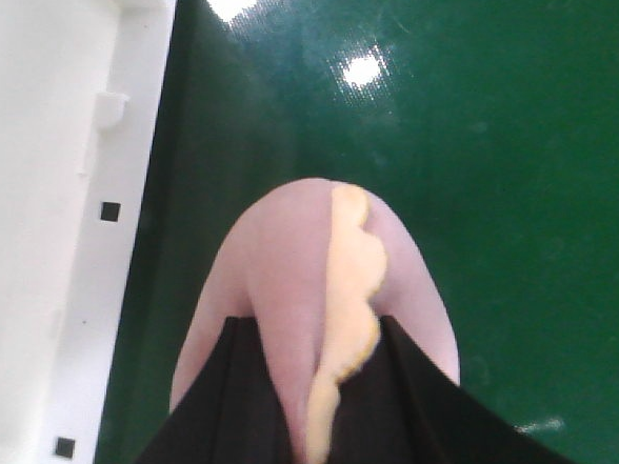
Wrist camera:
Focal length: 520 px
Operator: What depth would a depth sensor at the camera report for the box wall seen at x=58, y=194? Answer in a sentence.
Robot: That's 18.1 cm.
Operator: What distance is the spot at x=456, y=44 from the camera at? Tell me briefly.
Robot: Around 18.1 cm.
Operator: depth from camera for the spot at x=276, y=99
Answer in a sentence.
Robot: It's 19.2 cm away.
